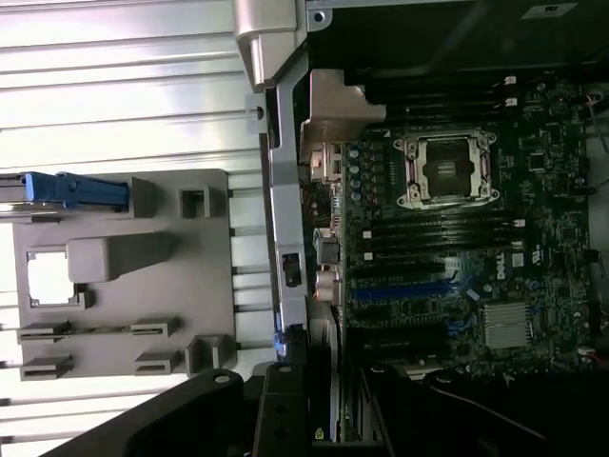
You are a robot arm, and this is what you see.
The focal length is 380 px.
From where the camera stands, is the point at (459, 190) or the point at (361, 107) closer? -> the point at (361, 107)
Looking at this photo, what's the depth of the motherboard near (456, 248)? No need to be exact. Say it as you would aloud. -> thirty-seven centimetres
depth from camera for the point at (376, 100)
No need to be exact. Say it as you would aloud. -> thirty-six centimetres
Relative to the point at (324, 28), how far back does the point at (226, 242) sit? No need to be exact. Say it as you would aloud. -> seventeen centimetres
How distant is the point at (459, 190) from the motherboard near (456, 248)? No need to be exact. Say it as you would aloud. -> six centimetres
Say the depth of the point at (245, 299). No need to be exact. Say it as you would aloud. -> thirty-nine centimetres
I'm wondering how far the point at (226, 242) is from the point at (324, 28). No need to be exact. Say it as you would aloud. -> twenty-three centimetres
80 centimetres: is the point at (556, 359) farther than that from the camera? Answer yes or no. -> no
